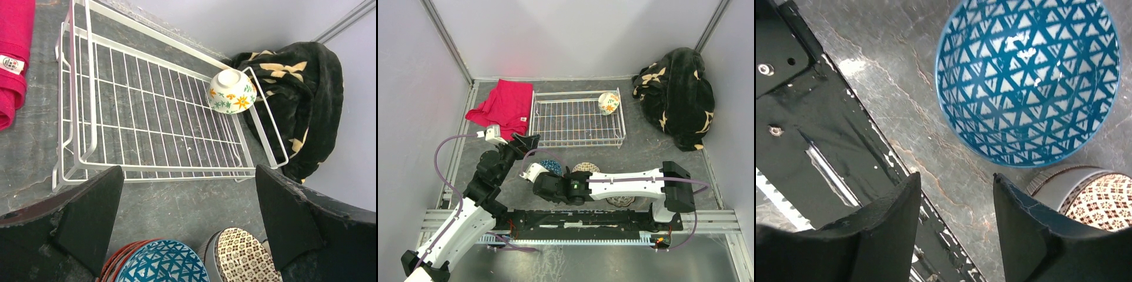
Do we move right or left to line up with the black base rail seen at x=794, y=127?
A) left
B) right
A
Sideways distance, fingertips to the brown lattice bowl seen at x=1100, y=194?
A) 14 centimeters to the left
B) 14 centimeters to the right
B
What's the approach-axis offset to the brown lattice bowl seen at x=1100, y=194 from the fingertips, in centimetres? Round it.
4 centimeters
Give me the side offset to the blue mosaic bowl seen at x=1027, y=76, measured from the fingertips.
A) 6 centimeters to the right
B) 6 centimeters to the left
A
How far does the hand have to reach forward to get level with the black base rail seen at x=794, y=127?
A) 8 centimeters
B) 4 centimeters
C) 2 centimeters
A
